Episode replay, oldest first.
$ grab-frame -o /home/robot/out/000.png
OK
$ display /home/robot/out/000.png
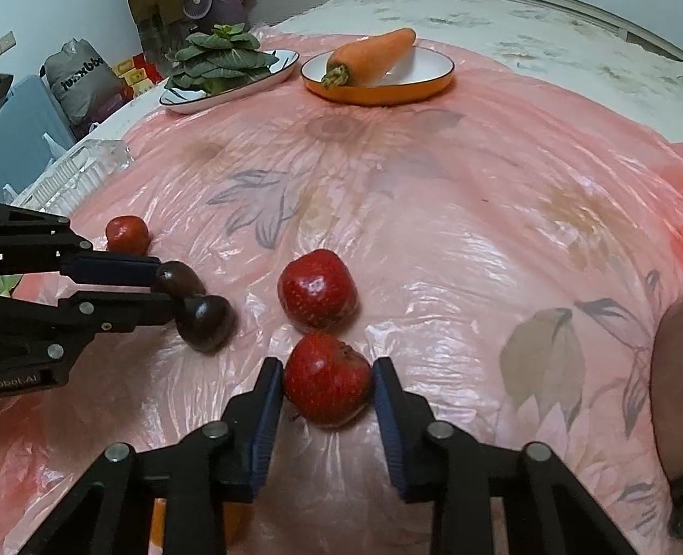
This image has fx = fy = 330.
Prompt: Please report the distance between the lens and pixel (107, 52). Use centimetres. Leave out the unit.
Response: 107.2

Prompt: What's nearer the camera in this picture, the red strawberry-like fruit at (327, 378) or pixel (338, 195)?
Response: red strawberry-like fruit at (327, 378)

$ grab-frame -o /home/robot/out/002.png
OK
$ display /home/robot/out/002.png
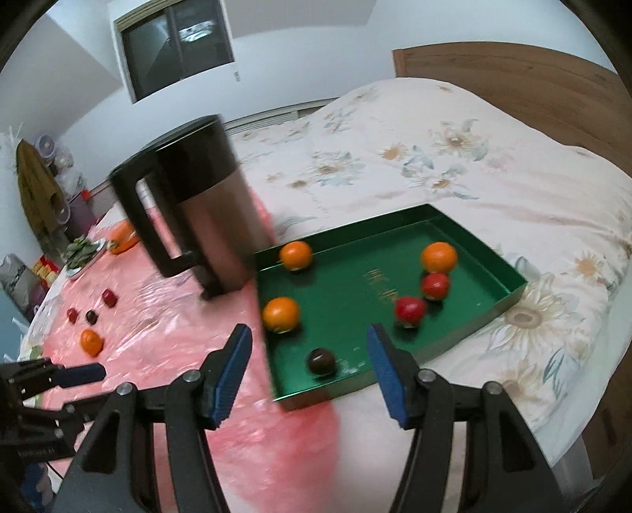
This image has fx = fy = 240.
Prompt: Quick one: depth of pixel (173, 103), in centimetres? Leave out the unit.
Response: 141.4

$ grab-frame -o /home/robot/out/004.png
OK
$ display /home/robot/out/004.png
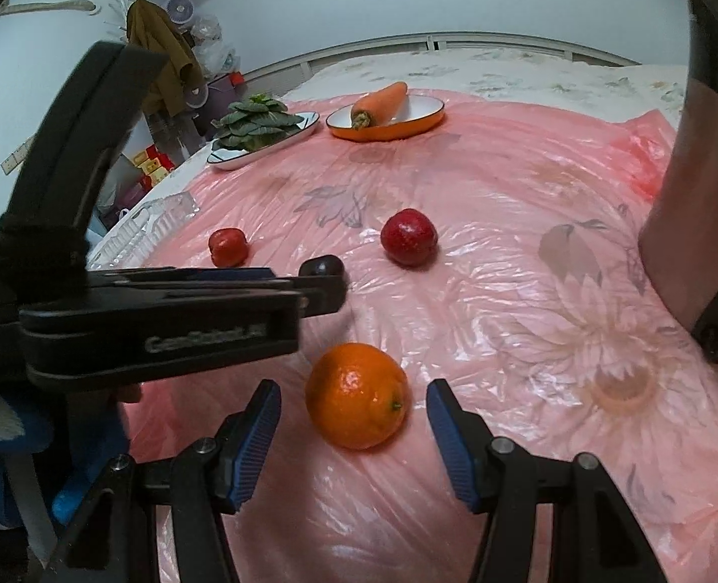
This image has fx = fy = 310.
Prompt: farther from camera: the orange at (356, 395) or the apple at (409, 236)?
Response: apple

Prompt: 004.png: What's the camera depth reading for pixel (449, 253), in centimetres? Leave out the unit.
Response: 18.6

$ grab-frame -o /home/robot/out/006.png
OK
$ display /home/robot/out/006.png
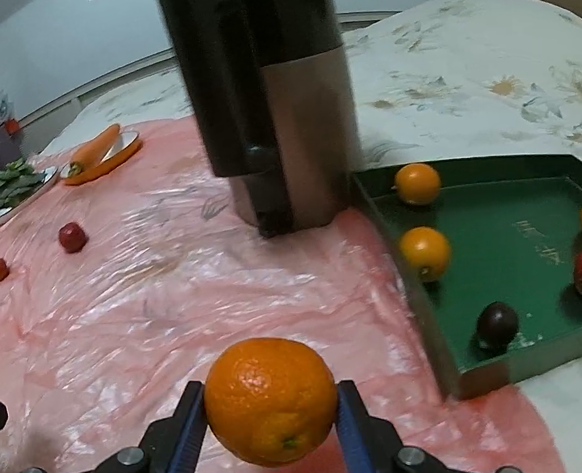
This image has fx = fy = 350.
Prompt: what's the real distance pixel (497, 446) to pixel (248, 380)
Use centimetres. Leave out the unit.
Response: 11.7

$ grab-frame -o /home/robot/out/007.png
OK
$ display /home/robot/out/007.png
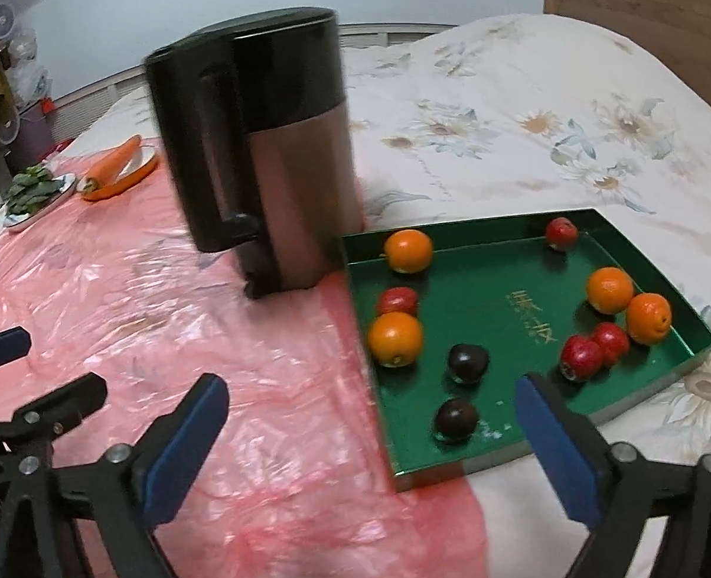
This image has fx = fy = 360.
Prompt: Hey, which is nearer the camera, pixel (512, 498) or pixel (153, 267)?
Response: pixel (512, 498)

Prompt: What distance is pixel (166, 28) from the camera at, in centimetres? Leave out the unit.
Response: 139.6

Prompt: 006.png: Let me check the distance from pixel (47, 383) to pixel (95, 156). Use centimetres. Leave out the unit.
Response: 47.3

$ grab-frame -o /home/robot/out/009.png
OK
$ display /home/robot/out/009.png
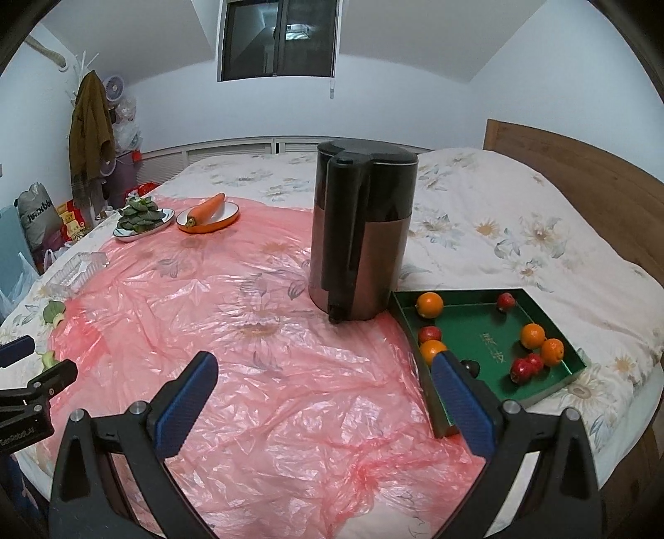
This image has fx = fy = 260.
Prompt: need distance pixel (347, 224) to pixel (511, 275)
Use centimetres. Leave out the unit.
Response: 45.8

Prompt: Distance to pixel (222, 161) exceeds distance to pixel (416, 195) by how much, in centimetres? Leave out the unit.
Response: 37.1

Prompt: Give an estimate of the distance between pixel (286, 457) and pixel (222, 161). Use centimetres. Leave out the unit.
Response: 141.0

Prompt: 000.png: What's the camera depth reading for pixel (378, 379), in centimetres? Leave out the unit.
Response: 10.7

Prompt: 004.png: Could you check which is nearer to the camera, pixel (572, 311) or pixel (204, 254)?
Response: pixel (572, 311)

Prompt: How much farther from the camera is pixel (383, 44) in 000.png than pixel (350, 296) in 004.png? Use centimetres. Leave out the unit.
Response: 11.2

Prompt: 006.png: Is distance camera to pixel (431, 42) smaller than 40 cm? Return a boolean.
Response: false

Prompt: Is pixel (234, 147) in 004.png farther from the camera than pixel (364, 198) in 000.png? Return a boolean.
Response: true

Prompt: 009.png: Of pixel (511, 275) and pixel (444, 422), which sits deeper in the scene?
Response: pixel (511, 275)

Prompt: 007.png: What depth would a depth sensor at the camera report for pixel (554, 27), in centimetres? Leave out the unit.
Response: 68.4

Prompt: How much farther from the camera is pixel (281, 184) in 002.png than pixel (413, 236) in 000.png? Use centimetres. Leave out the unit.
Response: 40.0

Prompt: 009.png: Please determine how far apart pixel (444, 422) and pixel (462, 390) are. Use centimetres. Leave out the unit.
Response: 16.8

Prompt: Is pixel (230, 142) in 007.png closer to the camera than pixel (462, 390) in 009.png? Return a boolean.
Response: false

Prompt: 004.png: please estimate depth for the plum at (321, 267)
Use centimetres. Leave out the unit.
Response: 17.9

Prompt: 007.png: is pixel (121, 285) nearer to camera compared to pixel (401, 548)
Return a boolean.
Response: false

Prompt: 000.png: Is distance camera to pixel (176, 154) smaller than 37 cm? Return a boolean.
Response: true

